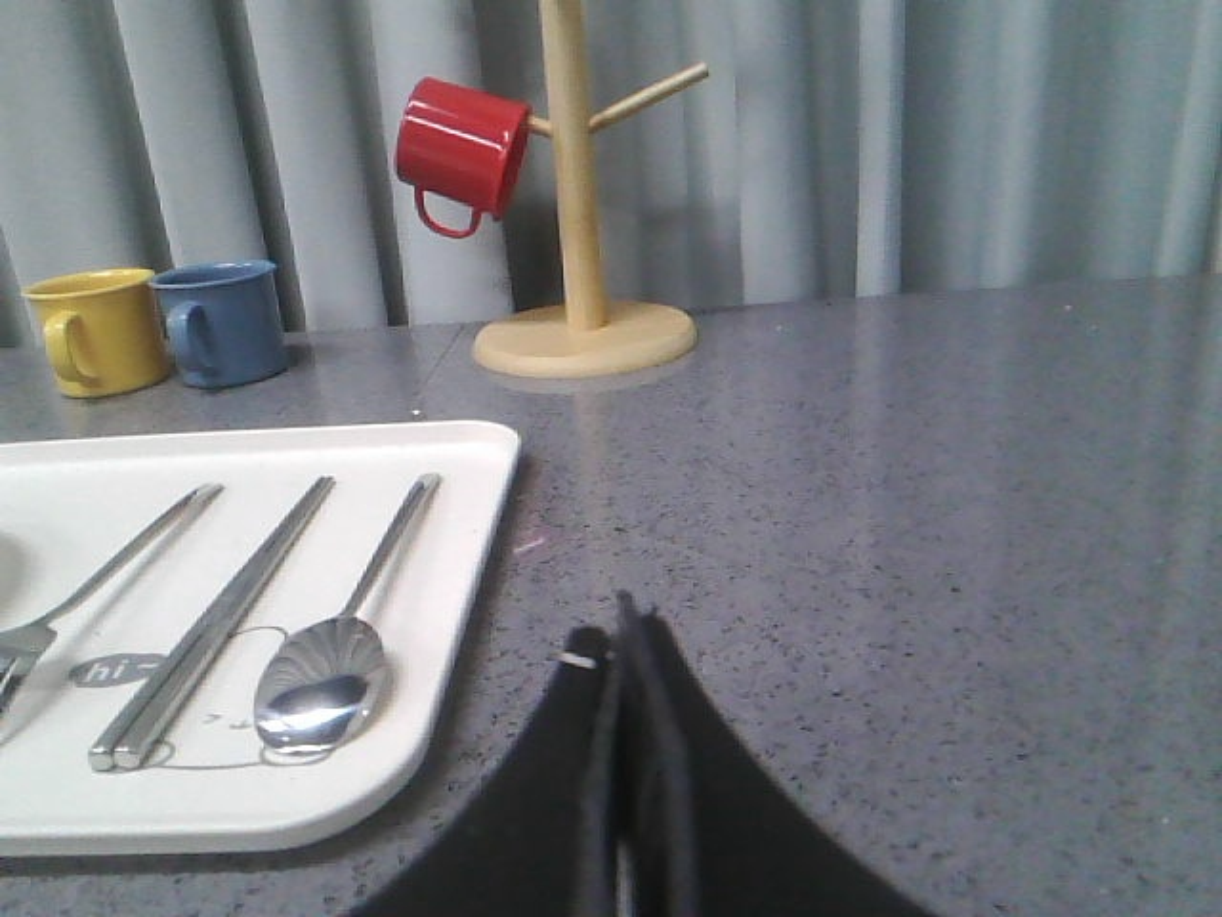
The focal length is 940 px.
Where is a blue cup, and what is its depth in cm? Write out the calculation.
Pixel: (218, 304)
Endpoints: (166, 332), (279, 315)
Size in pixels = sqrt((279 - 166)**2 + (332 - 315)**2) = 114 px
True size ~ 7.2 cm
Distance from the camera = focal length * true size / size in pixels = 940 * 7.2 / 114 = 59.4 cm
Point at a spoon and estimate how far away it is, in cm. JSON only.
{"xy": [319, 686], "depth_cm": 27.5}
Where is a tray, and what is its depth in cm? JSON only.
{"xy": [214, 791], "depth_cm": 24.8}
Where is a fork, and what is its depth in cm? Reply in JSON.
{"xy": [35, 639], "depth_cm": 29.8}
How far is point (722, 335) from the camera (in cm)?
63.9
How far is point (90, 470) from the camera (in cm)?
46.9
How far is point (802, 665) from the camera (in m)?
0.28
